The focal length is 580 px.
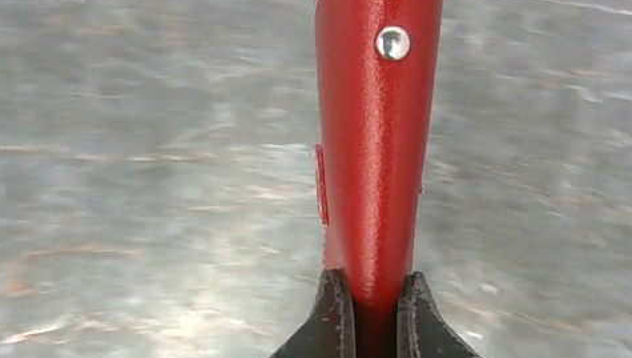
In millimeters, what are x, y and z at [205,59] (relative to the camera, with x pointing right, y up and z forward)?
(-54, 60, 304)

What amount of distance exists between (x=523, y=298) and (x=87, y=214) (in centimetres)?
22.5

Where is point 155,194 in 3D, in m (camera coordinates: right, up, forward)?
(-0.080, -0.009, 0.304)

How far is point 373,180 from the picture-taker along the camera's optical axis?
11.9 cm

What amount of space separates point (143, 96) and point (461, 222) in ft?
0.568

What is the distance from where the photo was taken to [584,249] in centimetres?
26.6

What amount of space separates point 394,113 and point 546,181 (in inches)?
7.14

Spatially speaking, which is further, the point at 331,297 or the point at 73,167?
the point at 73,167

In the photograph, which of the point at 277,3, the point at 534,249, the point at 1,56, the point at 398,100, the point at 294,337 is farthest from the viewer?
the point at 1,56

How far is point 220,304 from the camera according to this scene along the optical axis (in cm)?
29.5

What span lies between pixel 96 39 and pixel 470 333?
24.1 centimetres

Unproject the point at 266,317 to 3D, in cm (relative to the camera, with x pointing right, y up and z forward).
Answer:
(-2.4, -7.0, 29.0)

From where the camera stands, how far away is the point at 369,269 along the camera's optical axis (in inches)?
4.76

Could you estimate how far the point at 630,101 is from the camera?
0.874ft

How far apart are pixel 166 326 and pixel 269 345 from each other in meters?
0.054

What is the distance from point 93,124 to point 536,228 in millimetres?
230

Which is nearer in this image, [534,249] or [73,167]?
[534,249]

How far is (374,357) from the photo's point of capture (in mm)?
89

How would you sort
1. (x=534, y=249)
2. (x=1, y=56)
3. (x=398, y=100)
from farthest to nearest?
(x=1, y=56), (x=534, y=249), (x=398, y=100)

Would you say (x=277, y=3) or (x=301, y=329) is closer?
(x=301, y=329)

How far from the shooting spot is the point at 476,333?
27.2cm

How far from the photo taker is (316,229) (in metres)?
0.289

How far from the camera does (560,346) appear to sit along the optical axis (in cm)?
26.5
